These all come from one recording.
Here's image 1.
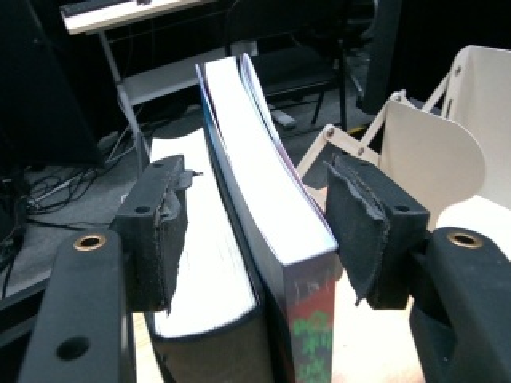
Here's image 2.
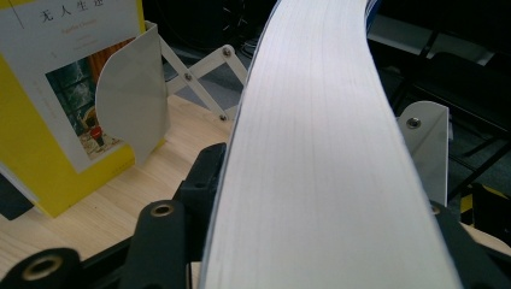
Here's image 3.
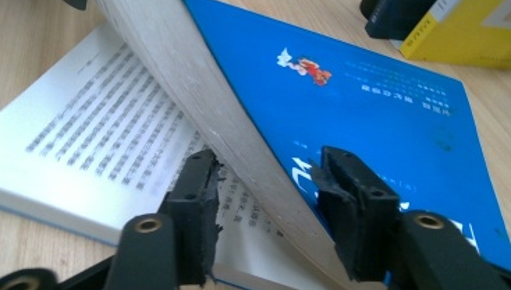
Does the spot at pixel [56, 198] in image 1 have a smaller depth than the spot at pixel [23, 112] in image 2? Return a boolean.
false

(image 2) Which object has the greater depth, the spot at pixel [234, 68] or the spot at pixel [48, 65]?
spot at pixel [234, 68]

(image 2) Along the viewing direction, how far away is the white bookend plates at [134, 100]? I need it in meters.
0.3

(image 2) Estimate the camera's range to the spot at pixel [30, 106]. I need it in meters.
0.2

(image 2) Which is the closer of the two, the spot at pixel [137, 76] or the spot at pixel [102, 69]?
spot at pixel [102, 69]

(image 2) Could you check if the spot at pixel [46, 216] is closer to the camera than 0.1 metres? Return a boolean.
false

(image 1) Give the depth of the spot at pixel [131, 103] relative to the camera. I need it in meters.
1.8

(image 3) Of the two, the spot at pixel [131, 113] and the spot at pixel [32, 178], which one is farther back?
spot at pixel [131, 113]

